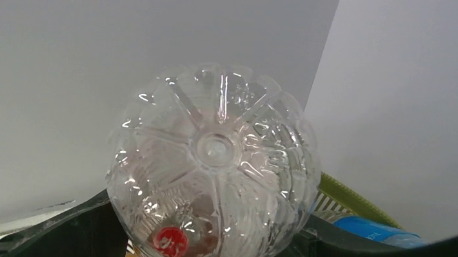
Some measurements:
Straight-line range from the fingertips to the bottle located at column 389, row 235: 152 millimetres.
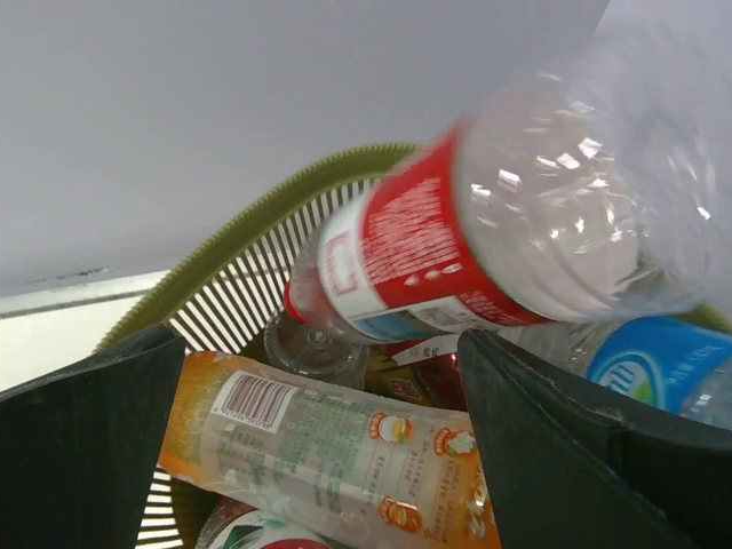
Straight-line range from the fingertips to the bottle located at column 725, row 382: 146 millimetres.
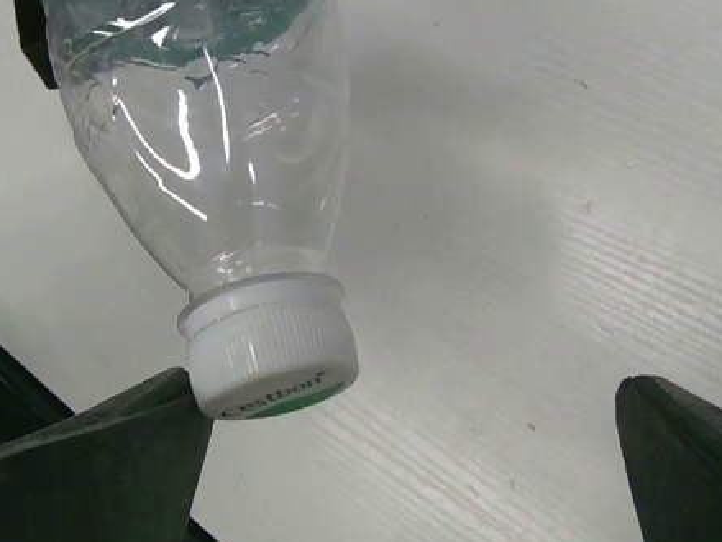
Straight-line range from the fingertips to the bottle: 88 millimetres.
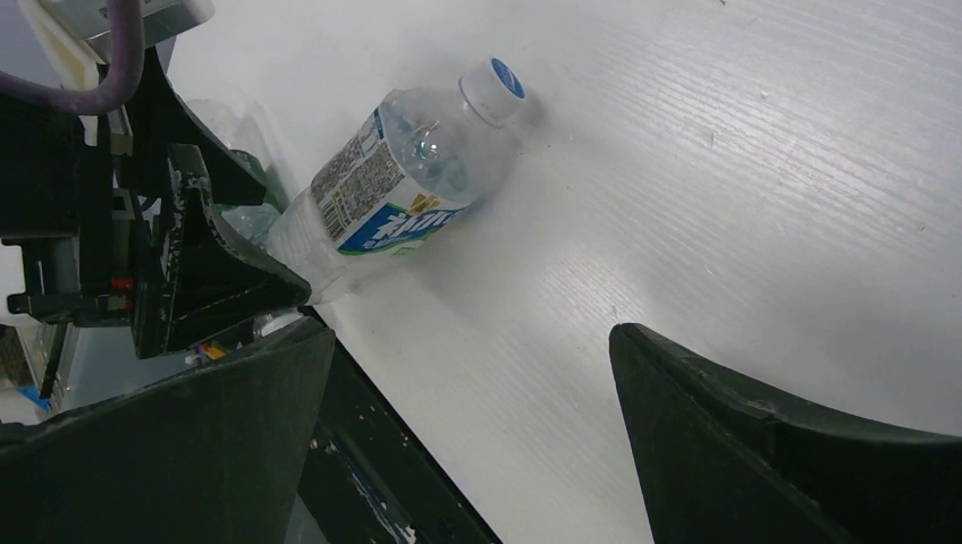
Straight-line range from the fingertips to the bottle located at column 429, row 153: 134 millimetres.
